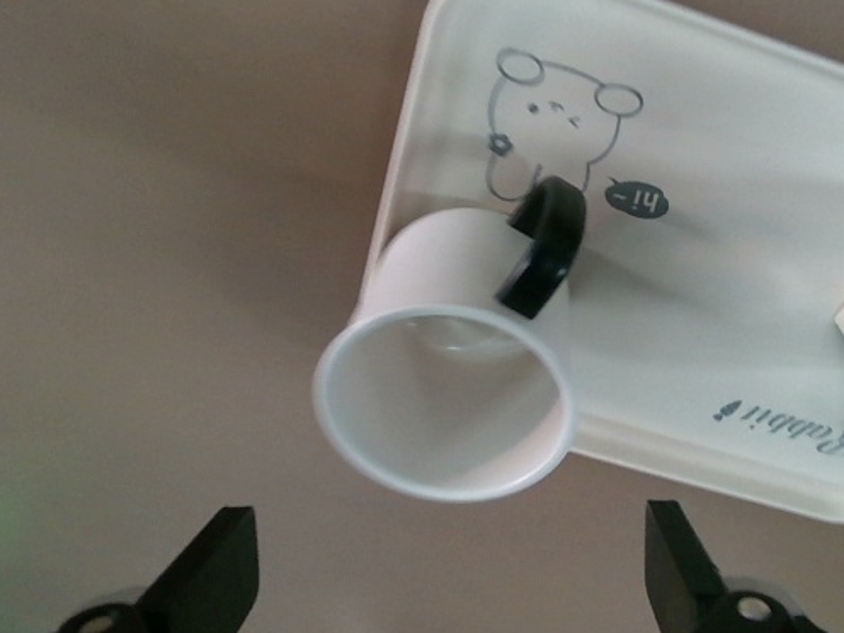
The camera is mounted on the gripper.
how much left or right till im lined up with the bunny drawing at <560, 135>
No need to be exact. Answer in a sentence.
The lateral shift required before the jaws line up with the bunny drawing at <560, 135> is 36 mm right.

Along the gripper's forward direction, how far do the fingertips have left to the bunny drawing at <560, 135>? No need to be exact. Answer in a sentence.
The approach-axis offset between the TCP and the bunny drawing at <560, 135> is 117 mm.

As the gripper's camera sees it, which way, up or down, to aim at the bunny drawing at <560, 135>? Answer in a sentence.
In my own camera frame, to point at the bunny drawing at <560, 135> I have to go up.

